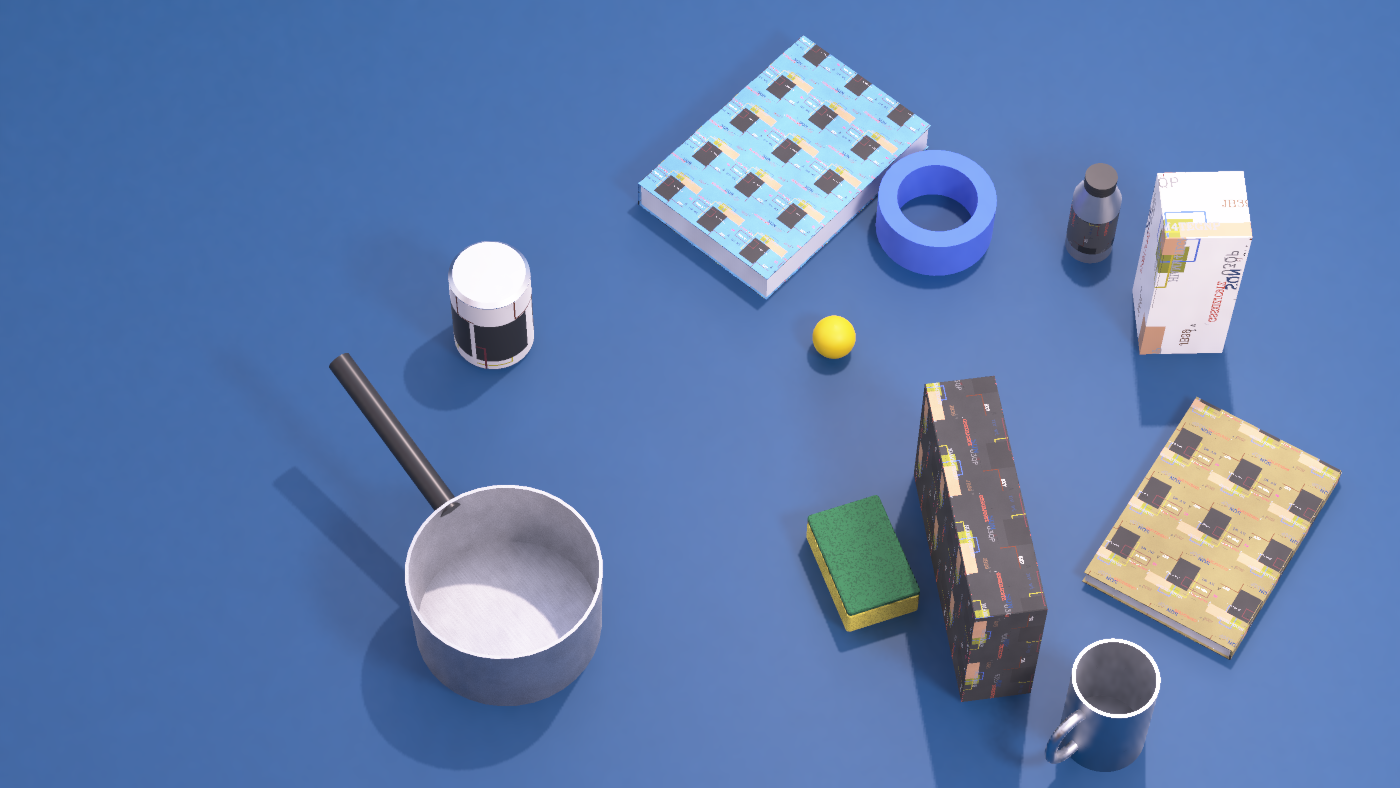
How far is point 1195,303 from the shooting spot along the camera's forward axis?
3.017 m

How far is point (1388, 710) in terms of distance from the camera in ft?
9.508

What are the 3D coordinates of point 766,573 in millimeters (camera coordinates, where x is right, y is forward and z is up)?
(59, 2965, -160)

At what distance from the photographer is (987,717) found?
2.892 m

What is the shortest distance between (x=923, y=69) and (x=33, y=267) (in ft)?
2.880

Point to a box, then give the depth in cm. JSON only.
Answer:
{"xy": [1191, 262], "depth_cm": 295.9}

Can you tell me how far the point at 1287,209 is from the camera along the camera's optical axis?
317.6 centimetres

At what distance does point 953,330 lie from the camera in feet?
10.175

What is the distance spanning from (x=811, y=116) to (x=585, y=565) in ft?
1.732

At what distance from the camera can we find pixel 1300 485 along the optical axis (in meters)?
2.996

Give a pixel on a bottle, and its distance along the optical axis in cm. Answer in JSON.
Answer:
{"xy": [1094, 215], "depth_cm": 307.6}

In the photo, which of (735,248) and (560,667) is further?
(735,248)

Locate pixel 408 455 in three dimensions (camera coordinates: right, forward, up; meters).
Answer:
(-0.254, 2.905, -0.054)

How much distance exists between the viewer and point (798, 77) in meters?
3.210

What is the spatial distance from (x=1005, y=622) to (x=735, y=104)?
2.171 ft

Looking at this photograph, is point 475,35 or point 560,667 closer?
point 560,667

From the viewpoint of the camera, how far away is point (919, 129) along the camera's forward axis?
3179 mm

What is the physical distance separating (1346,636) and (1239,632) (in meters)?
0.099
